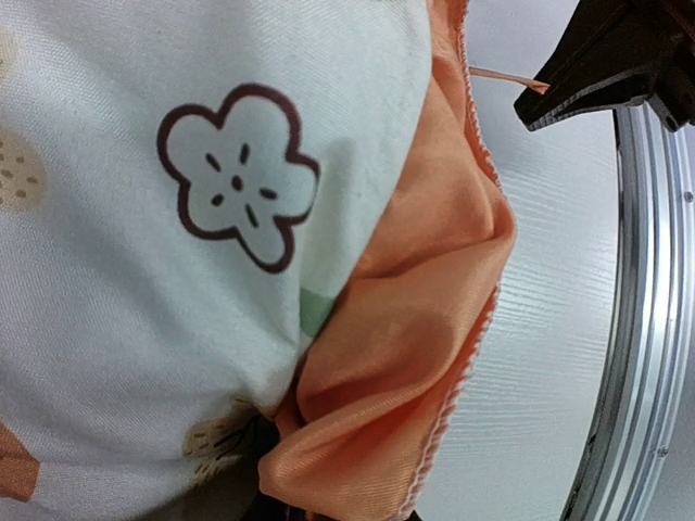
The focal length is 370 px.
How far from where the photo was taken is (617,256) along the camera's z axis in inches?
9.38

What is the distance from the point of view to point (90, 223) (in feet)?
0.145

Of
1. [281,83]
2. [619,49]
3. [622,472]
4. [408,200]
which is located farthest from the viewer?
[622,472]

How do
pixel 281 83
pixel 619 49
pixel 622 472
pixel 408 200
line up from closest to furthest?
pixel 281 83 < pixel 408 200 < pixel 619 49 < pixel 622 472

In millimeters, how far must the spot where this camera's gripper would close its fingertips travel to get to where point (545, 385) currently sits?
194

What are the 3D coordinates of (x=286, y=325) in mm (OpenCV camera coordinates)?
(-9, 12, 63)

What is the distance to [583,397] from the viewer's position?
221 millimetres

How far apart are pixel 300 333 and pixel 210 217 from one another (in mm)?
28

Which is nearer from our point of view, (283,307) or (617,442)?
(283,307)

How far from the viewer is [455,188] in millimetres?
74

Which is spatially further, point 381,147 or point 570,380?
point 570,380

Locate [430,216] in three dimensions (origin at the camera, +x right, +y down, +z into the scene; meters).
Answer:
(0.019, -0.008, 0.074)

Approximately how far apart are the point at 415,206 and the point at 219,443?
0.062 meters

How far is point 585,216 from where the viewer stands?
23.6 centimetres

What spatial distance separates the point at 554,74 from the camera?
0.432 ft

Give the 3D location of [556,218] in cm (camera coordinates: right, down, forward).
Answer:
(15.6, -2.5, 23.1)

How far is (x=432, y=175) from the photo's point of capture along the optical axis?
73 millimetres

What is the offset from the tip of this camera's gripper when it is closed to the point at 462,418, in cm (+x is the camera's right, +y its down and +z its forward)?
(7.8, 5.0, 11.3)

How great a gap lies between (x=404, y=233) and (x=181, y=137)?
0.150 ft

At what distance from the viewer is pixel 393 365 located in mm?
65

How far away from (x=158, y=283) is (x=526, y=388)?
0.240 meters

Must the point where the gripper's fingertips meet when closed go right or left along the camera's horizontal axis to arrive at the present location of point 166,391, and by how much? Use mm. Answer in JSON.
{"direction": "left", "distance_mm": 28}

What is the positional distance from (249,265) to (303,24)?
39 millimetres

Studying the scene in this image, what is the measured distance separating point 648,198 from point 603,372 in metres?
0.155

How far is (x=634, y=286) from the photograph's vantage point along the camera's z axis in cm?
23.6

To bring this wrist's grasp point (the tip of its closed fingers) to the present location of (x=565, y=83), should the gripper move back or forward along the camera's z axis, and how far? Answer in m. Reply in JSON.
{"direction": "forward", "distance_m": 0.036}
